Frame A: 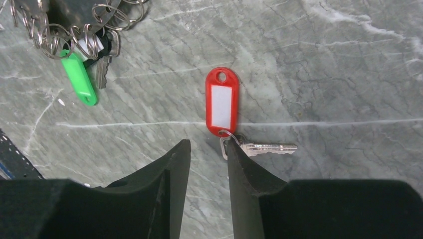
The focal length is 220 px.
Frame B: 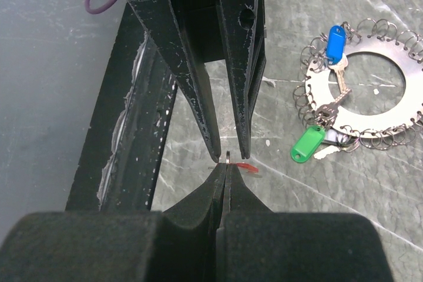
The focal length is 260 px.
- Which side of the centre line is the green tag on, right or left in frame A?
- left
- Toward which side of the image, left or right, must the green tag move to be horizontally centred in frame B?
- left
